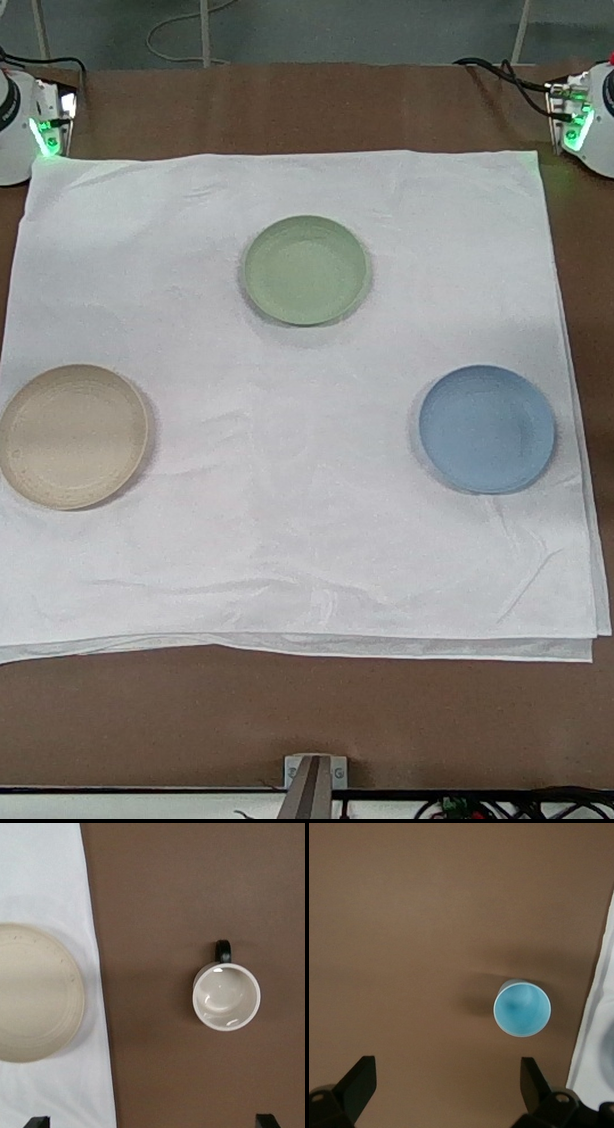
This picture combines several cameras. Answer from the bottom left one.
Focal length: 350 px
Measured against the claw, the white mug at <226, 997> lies right.
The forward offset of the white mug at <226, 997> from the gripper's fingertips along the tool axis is 41 cm.
